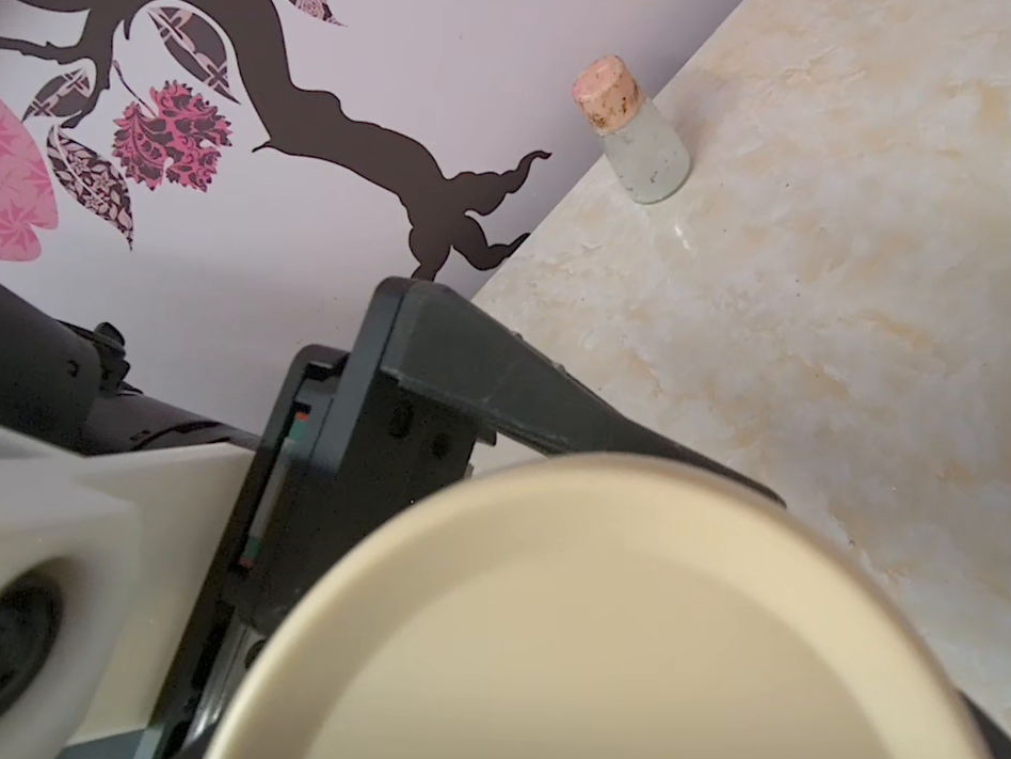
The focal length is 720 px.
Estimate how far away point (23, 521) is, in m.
0.08
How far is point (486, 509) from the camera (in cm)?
7.7
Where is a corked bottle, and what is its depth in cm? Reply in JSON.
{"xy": [648, 154], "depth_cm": 60.5}
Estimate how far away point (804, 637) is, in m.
0.07
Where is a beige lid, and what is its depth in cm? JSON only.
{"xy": [598, 749], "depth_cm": 7.1}
